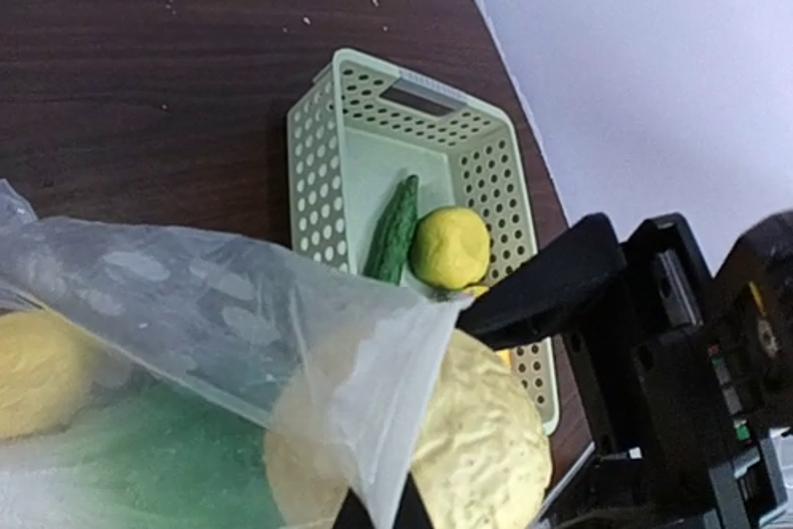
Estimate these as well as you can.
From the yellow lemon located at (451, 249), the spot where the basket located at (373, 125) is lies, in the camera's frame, 2.5 inches to the left, 4.2 inches up and 1.2 inches forward.
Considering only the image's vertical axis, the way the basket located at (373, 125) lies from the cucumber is up.
